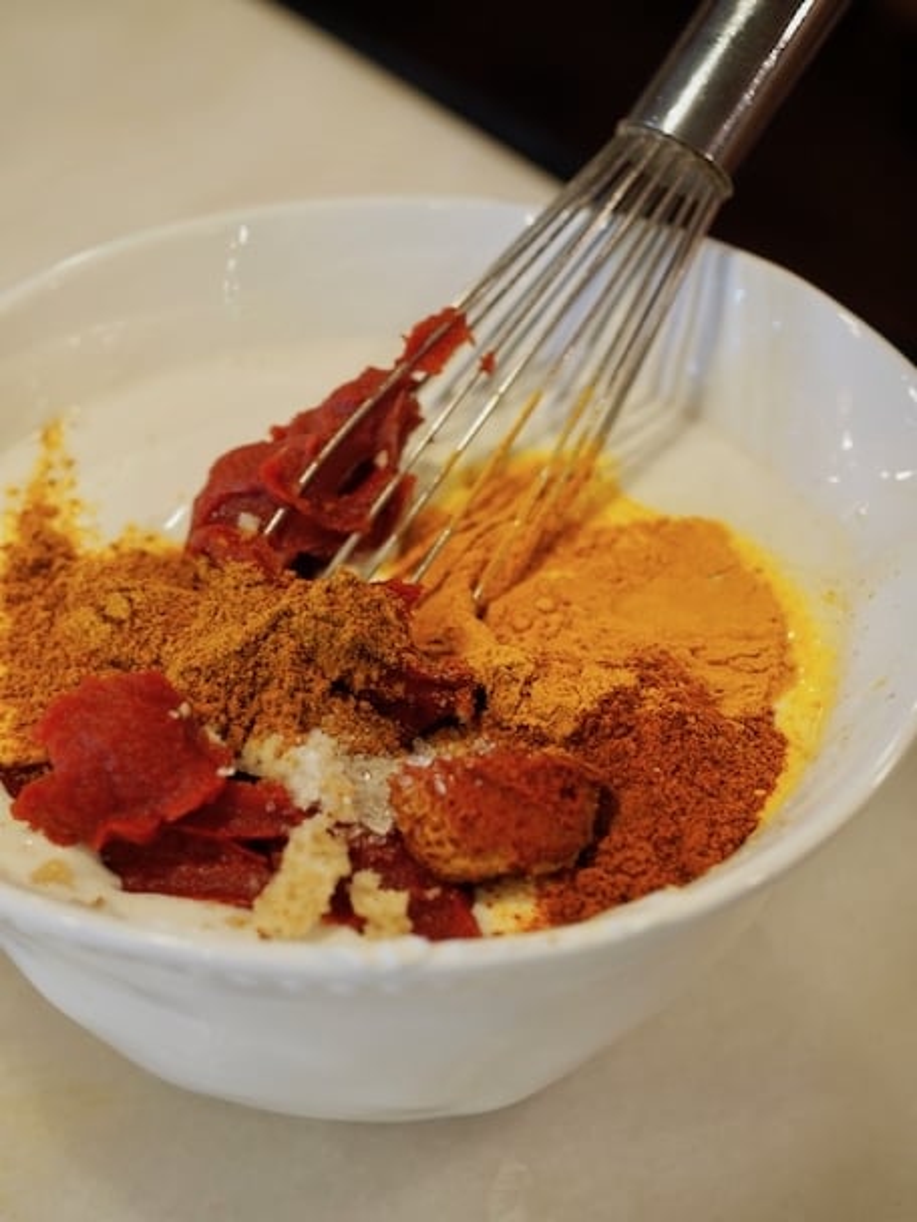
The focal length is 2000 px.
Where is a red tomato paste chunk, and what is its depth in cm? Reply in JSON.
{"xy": [336, 473], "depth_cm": 38.7}
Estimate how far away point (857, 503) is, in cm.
38.7
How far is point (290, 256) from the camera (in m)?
0.44
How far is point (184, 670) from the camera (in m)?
0.34
